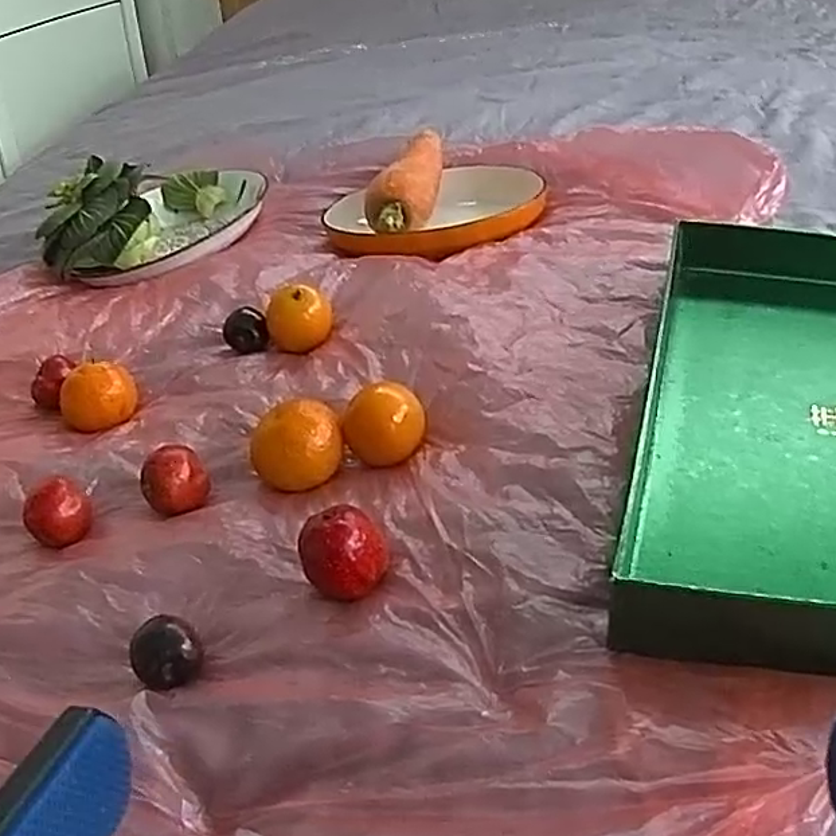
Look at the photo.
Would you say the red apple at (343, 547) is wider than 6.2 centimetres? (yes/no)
No
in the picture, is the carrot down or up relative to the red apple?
up
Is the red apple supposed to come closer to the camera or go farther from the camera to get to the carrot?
farther
